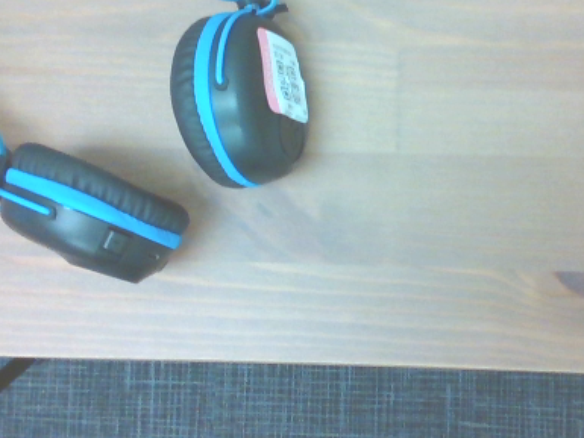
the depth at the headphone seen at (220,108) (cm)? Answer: 32.2
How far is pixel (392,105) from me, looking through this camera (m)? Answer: 0.369
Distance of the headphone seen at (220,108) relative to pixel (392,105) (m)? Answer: 0.081
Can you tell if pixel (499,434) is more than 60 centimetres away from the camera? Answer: yes
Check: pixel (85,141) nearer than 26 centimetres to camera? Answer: no
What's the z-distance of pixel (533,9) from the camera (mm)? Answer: 363
